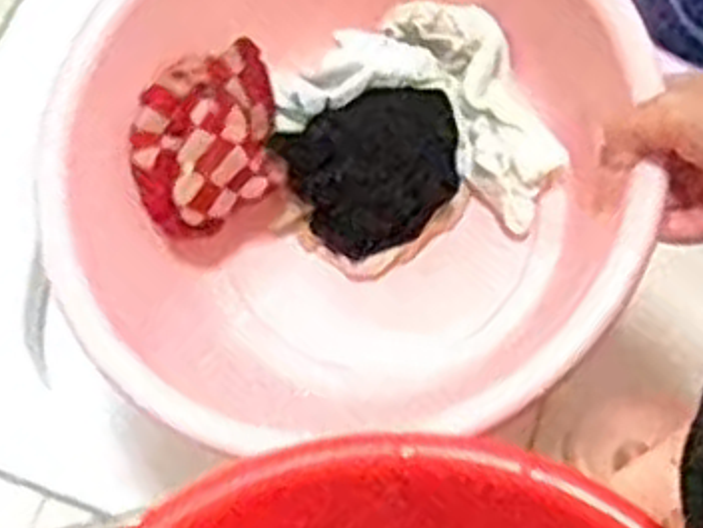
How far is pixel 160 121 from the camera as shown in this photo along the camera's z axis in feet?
1.992

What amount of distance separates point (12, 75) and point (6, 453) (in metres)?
0.281

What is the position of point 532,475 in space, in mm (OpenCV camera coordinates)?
(73, 85, 489)

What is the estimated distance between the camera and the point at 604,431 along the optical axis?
77.8 cm

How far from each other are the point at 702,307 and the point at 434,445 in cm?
34.1

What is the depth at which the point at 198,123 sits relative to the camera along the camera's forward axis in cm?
59.5

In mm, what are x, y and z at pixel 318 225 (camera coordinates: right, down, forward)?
(-17, -21, 640)

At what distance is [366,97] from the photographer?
0.622 m

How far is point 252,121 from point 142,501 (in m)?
0.319

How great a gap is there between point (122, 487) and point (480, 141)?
0.356 m

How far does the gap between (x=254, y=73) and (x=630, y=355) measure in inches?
12.80

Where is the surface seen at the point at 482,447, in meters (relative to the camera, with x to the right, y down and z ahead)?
(0.054, 0.075, 0.495)

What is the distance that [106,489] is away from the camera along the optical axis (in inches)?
31.73

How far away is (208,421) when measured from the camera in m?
0.539

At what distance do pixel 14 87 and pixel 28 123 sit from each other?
3.2 centimetres

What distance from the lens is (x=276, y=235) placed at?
666 millimetres

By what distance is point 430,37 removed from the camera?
62.3 centimetres

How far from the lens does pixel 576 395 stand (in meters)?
0.781
